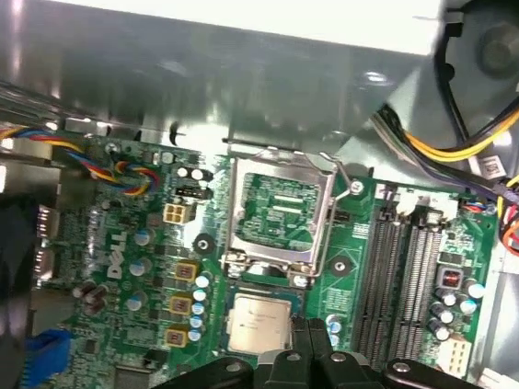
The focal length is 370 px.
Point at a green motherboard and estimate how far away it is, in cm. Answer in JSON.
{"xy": [139, 264], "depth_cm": 19.7}
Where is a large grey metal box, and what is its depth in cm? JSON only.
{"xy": [184, 72], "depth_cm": 8.2}
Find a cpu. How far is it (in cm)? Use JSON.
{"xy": [257, 322], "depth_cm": 19.4}
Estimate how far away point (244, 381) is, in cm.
9.9
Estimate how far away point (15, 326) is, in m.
0.15
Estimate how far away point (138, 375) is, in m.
0.20
